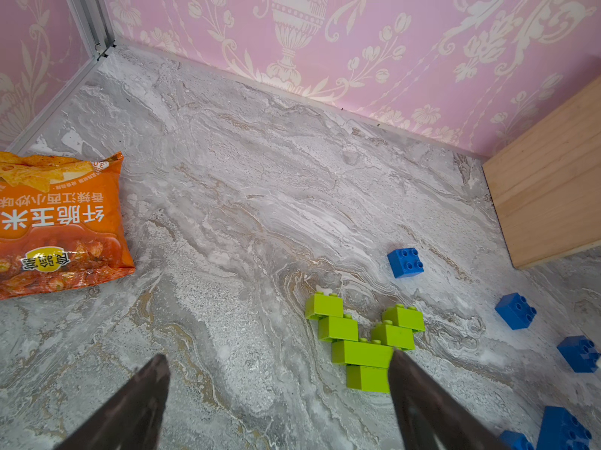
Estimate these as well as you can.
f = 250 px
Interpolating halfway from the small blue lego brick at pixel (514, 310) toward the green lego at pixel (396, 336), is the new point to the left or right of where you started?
left
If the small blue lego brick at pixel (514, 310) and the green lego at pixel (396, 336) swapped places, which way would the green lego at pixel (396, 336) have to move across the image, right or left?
right
